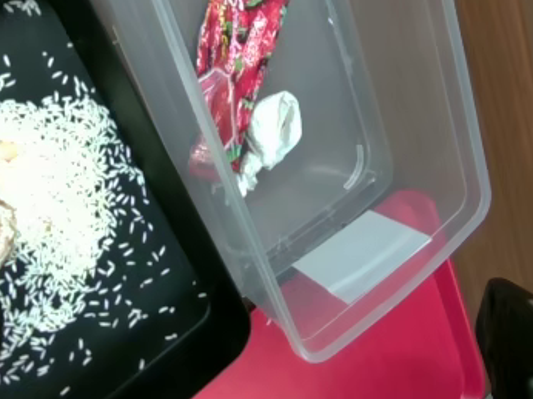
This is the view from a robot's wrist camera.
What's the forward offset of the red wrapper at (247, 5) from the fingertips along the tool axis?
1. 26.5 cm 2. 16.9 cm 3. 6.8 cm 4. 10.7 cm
1

